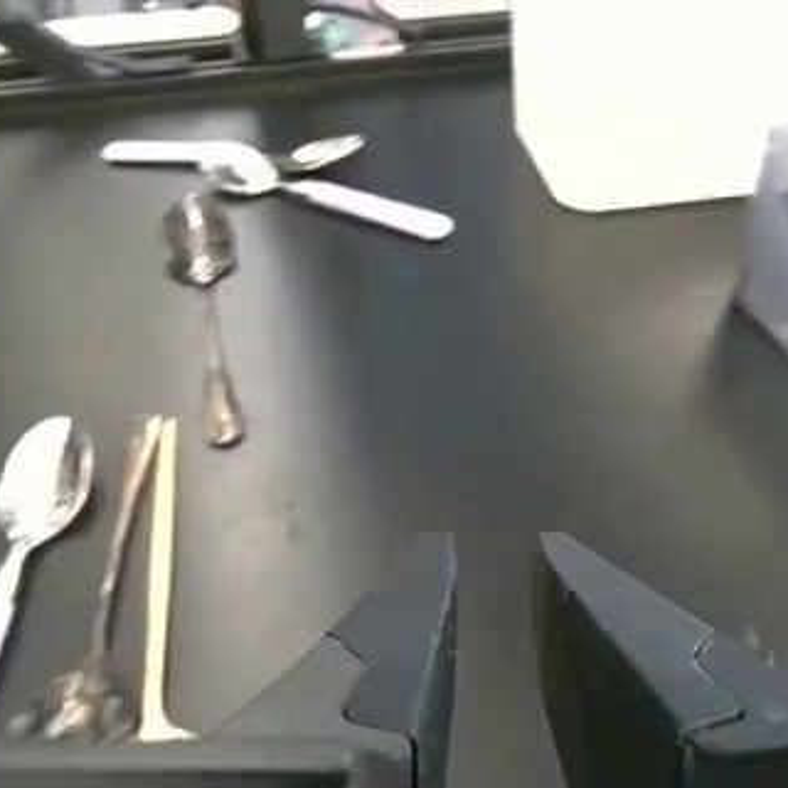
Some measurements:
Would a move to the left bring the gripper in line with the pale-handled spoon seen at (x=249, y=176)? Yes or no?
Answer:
Yes.
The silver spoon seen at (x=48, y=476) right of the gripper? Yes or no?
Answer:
No.
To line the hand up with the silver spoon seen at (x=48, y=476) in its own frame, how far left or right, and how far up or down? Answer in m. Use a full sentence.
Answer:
The in-plane displacement from the gripper axis to the silver spoon seen at (x=48, y=476) amounts to 0.160m to the left and 0.067m down.
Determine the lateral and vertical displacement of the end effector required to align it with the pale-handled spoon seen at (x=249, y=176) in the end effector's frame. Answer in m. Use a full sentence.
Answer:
In gripper coordinates, pointing the fingers straight at the pale-handled spoon seen at (x=249, y=176) calls for a shift of 0.120m to the left and 0.035m up.
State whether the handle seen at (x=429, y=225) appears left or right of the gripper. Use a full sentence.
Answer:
For alignment with the handle seen at (x=429, y=225), the direction of travel is left.
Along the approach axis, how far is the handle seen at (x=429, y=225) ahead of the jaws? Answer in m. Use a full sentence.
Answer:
The remaining forward travel before the fingers are even with the handle seen at (x=429, y=225) is 0.359m.
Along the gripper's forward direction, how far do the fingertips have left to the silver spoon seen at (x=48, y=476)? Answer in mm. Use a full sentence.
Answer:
The axial distance from the jaws to the silver spoon seen at (x=48, y=476) is 188mm.
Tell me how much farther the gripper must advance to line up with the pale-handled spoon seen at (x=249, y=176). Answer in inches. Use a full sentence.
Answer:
The approach-axis offset between the TCP and the pale-handled spoon seen at (x=249, y=176) is 15.7in.
